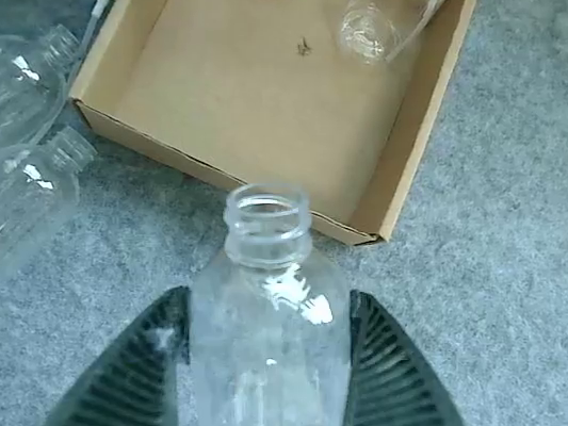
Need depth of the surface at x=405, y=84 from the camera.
274 millimetres
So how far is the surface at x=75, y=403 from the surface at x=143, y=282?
157 millimetres
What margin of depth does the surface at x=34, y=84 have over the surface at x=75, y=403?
159 millimetres
